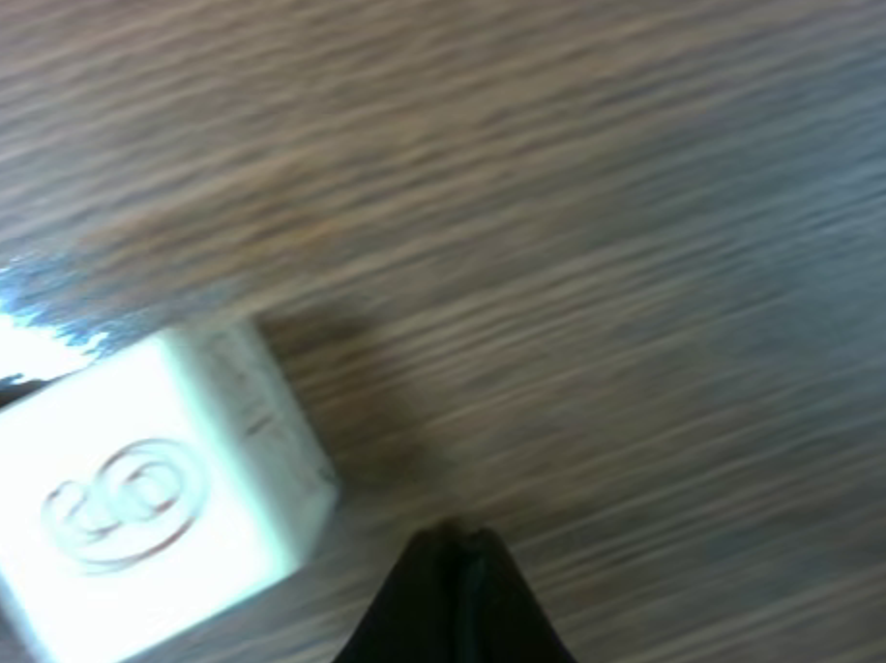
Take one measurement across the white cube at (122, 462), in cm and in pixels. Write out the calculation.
Actual span ~ 3.0 cm
Endpoints: (77, 373), (202, 619)
Span in pixels = sqrt((202 - 77)**2 + (619 - 373)**2) = 276 px
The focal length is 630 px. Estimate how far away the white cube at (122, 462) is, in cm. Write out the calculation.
Distance from the camera = focal length * actual span / span in pixels = 630 * 3.0 / 276 = 6.8 cm
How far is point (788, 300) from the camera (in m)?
0.100
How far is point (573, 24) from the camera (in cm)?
9.5
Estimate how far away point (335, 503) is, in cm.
9.8
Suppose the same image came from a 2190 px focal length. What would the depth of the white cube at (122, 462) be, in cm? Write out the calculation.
Distance from the camera = focal length * actual span / span in pixels = 2190 * 3.0 / 276 = 23.8 cm
